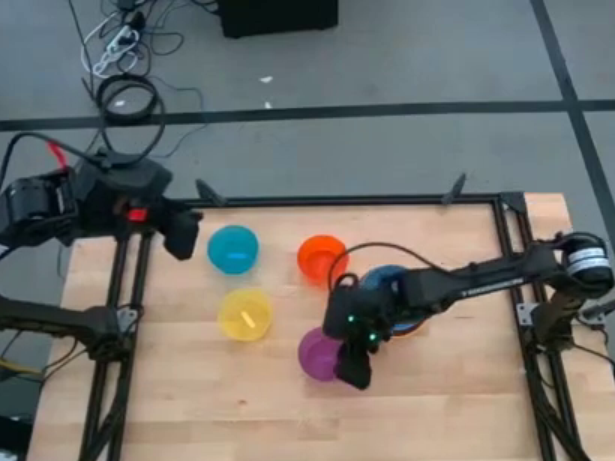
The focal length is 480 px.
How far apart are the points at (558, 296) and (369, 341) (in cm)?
32.9
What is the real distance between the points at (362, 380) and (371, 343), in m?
0.068
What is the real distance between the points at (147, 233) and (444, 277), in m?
0.448
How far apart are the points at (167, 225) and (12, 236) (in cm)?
18.8
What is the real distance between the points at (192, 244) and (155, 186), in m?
0.094
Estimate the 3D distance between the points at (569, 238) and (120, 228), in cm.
64.1
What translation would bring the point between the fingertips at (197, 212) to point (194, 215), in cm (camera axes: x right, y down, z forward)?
0.5, 0.9, -3.8
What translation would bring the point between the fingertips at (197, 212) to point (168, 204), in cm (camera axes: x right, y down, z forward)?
-3.8, -0.8, -2.9
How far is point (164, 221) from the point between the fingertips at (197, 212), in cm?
9.5
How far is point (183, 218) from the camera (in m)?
0.678
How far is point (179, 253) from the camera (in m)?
0.681
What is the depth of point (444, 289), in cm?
71.4
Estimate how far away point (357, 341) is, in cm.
83.2
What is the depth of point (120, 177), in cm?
58.1
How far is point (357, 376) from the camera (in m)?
0.791
